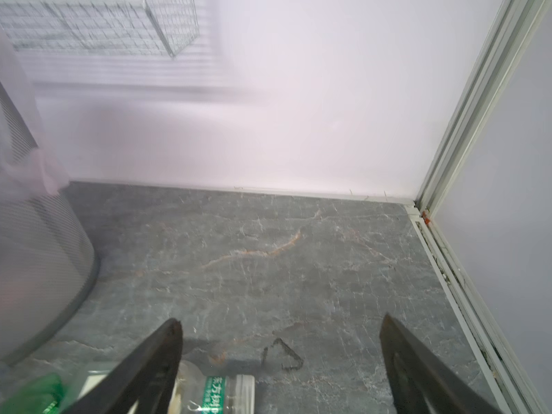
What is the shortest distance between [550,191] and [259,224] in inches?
15.59

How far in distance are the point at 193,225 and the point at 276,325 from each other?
0.234 metres

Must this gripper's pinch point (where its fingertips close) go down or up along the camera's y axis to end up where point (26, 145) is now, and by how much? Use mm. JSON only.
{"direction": "up", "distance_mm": 103}

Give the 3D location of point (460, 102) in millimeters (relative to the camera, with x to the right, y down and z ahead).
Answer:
(310, -165, 377)

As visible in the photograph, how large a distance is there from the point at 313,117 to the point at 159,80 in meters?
0.289

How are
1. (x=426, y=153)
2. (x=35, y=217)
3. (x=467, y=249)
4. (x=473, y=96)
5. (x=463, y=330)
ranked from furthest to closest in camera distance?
(x=426, y=153), (x=467, y=249), (x=473, y=96), (x=463, y=330), (x=35, y=217)

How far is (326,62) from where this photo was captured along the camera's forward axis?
374 mm

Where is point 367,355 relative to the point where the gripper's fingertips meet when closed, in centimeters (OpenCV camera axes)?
(10.9, 11.9, 18.6)

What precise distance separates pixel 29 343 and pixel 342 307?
384 mm

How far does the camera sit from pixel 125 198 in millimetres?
499

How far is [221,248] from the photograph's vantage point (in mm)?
401

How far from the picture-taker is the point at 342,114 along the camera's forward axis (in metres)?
0.423

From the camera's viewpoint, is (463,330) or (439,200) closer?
(463,330)

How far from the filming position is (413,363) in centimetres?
7.1

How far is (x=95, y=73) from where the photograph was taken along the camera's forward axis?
0.424m

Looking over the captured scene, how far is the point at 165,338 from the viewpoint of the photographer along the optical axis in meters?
0.086

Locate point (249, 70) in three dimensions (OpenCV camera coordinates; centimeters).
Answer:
(-4.6, -22.4, 40.2)

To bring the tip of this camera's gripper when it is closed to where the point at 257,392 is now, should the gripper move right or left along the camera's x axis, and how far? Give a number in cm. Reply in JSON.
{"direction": "left", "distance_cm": 2.0}

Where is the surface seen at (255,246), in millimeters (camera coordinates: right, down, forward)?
(-35, 63, 404)

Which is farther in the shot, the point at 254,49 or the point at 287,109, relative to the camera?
the point at 287,109

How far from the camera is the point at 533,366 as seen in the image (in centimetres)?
28.2

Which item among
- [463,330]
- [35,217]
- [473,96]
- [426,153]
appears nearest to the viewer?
[35,217]

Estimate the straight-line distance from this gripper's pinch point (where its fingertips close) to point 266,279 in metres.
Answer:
0.268

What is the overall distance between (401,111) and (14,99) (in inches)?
19.79

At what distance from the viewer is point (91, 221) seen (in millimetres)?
451

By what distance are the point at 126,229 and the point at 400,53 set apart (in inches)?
21.48

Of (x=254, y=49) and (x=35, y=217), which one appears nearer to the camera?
(x=35, y=217)
